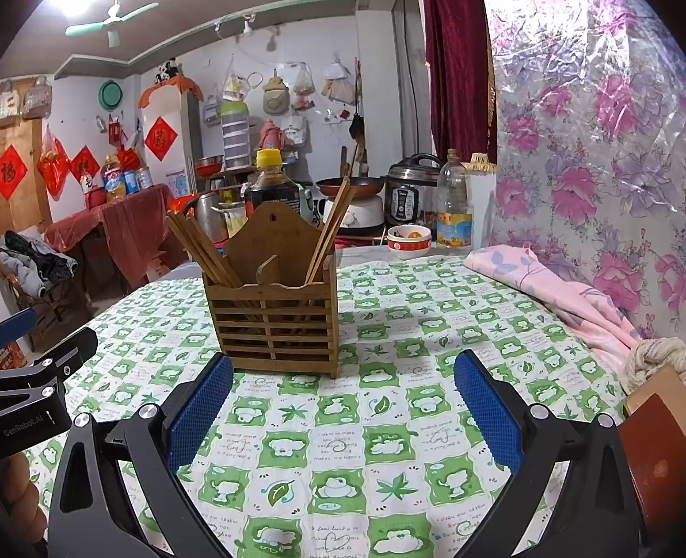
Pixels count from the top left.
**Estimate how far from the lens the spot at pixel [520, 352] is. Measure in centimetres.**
Roughly 29.4cm

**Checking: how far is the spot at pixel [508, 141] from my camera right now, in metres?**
Roughly 0.497m

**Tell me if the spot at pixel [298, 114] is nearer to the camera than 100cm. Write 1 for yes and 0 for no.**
0

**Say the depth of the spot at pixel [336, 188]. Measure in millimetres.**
Roughly 864mm

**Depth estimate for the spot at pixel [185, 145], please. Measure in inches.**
Roughly 77.2in

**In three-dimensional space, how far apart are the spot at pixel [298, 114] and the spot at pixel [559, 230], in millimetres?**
Roughly 2359mm

